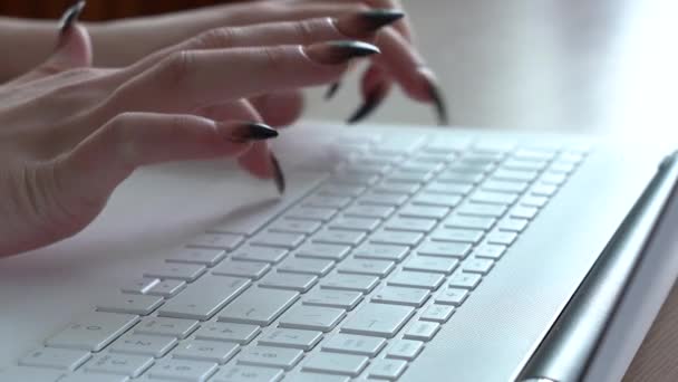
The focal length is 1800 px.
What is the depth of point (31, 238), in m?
0.651
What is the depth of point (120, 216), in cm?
69.1
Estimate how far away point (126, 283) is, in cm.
60.7
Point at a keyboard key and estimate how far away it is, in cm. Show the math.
Pixel: (93, 331)
Endpoints: (46, 344), (138, 318)
Size in the image = sqrt((138 - 46)**2 + (344 - 318)**2) = 96 px
Actual size ~ 3.0 cm
Depth = focal length * actual size / size in the image = 1800 * 3.0 / 96 = 56.2 cm
